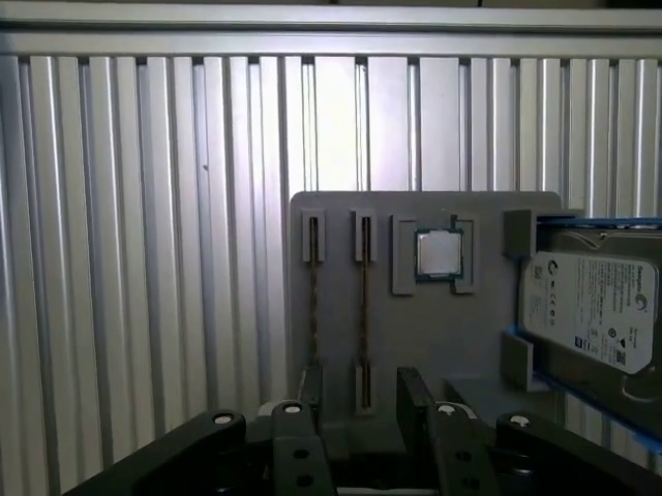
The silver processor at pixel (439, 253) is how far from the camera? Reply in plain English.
Looks like 29.2 cm.
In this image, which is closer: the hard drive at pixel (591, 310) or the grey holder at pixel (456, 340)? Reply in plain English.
The hard drive is the nearer one.
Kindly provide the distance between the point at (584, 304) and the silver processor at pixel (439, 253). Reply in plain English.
It's about 9.5 cm.
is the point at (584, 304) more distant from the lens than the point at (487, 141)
Nope.
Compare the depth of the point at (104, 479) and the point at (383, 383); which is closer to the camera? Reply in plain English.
The point at (104, 479) is nearer the lens.
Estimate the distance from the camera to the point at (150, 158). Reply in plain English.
Roughly 29.6 cm from the viewpoint.
